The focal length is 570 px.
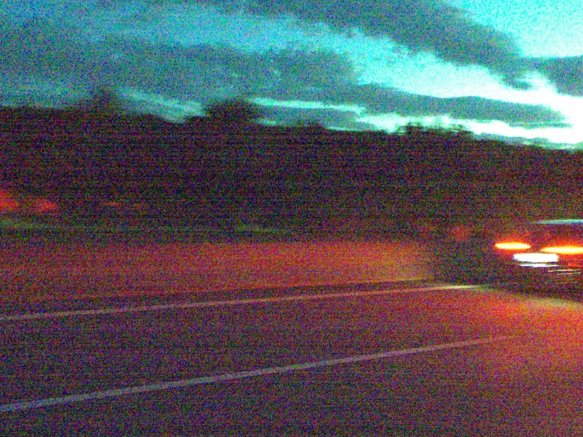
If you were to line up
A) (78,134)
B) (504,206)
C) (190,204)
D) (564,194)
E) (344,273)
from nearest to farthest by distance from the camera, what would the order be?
(344,273)
(190,204)
(78,134)
(504,206)
(564,194)

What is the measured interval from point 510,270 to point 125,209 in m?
35.9

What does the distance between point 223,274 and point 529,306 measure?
206 inches

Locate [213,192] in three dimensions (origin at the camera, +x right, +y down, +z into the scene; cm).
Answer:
(-611, -192, 4422)

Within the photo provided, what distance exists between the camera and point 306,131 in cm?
5378

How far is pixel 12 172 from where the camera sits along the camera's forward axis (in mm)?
44883

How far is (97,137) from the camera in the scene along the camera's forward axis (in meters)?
43.0

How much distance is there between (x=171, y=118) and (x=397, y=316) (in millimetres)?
45898

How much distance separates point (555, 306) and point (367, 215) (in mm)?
35940

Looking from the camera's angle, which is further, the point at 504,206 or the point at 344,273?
the point at 504,206

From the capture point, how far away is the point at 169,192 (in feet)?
143

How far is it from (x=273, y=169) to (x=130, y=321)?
40998 mm

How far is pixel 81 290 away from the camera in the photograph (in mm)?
8964

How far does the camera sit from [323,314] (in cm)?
812

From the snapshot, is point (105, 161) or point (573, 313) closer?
point (573, 313)

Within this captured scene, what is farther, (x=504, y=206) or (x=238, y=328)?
(x=504, y=206)

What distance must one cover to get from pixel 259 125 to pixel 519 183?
103 ft

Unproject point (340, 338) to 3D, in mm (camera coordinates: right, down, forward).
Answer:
(568, 1349, 6709)

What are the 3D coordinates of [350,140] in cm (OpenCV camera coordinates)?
(551, -712, 5420)

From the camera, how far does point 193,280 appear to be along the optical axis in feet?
33.0

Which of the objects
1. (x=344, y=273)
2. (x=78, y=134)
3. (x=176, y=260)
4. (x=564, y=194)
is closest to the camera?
(x=176, y=260)

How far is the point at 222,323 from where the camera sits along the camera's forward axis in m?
7.42

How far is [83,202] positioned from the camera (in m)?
41.6
